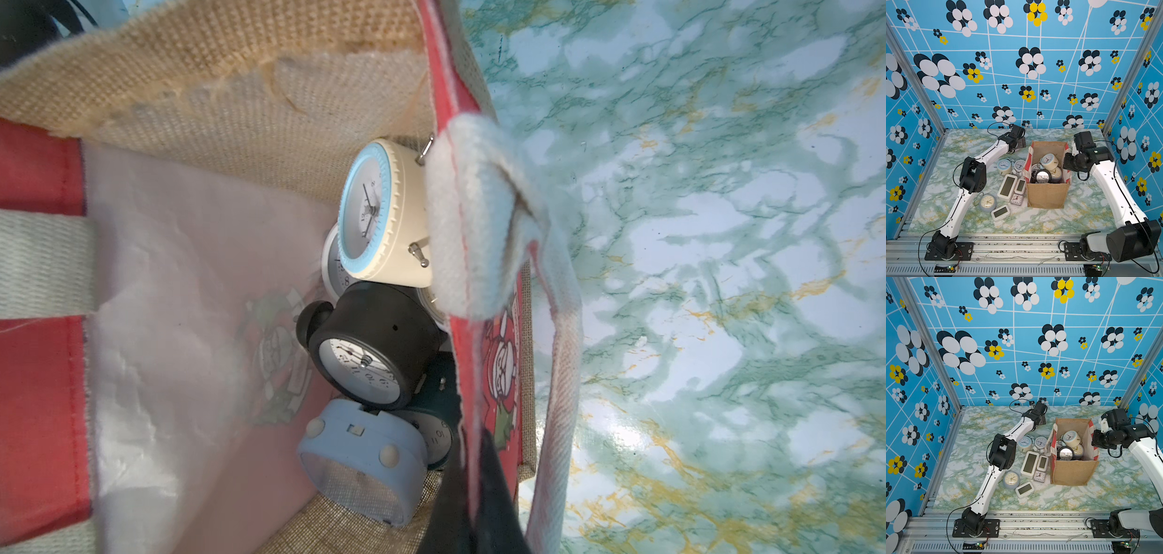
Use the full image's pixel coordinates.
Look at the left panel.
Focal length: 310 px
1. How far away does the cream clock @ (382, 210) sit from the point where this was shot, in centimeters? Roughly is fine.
17
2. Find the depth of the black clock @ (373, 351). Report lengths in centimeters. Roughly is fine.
21
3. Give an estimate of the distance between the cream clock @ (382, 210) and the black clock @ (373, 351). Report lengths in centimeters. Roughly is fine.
9
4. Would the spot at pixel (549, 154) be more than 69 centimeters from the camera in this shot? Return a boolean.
false
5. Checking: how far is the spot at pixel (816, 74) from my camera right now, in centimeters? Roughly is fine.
23
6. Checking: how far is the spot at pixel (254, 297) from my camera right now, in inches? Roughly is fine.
9
